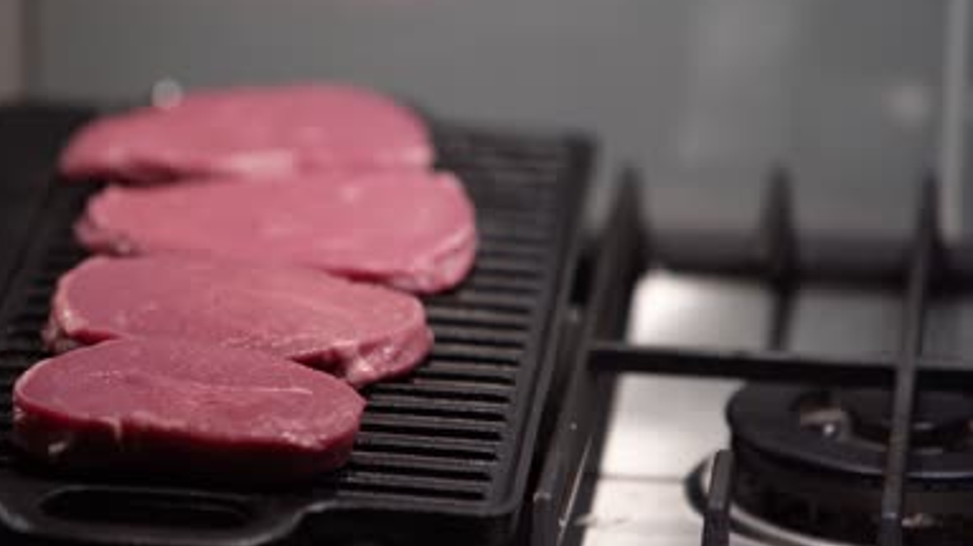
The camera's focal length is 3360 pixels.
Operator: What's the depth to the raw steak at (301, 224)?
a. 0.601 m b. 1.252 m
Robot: b.
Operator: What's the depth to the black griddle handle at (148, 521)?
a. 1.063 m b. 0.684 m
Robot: a.
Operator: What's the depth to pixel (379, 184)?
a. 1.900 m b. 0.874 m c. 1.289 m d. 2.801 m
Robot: c.
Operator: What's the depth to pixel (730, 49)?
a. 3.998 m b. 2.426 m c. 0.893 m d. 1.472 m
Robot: d.
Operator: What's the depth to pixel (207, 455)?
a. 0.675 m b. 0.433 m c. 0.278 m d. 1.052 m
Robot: d.
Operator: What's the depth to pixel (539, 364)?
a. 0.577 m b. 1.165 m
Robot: b.
